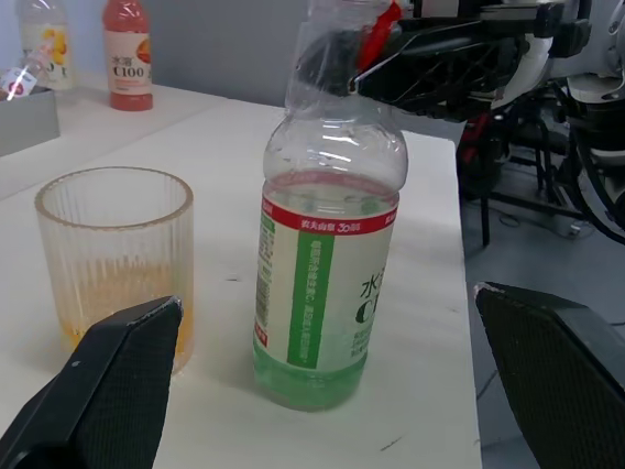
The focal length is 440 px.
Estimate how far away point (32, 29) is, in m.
0.56
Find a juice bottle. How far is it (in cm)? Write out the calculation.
Pixel: (127, 24)
Endpoints: (106, 56), (149, 54)
Span in pixels = sqrt((149 - 106)^2 + (56 - 54)^2) = 43 px
True span ≈ 5.9 cm
Depth = focal length * true span / span in pixels = 440 * 5.9 / 43 = 60.4 cm
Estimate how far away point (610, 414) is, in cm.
6.1
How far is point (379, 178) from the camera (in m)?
0.17
